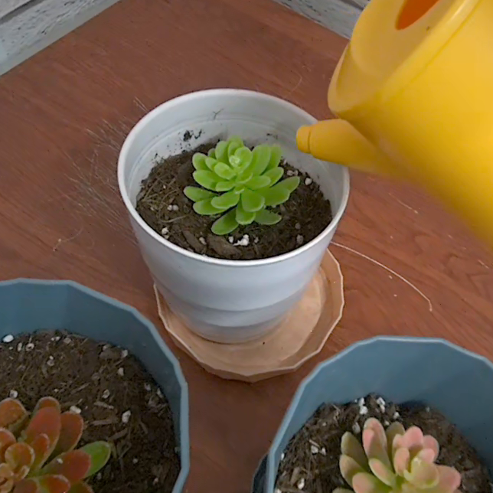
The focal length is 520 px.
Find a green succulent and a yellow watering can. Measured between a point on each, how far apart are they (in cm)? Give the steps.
Green succulent: pixel (239, 187), depth ≈ 31.4 cm
Yellow watering can: pixel (490, 101), depth ≈ 17.9 cm
Difference across the image ≈ 10.1 cm
Depth difference = 31.4 − 17.9 = 13.5 cm
Total distance = √(difference across the image² + depth difference²) = √(10.1² + 13.5²) = 16.9 cm
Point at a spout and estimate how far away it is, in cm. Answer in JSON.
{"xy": [331, 139], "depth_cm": 23.4}
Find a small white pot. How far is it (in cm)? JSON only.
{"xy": [230, 298], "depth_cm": 29.5}
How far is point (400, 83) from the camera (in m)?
0.178
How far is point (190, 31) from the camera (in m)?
0.551
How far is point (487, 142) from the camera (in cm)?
18.6
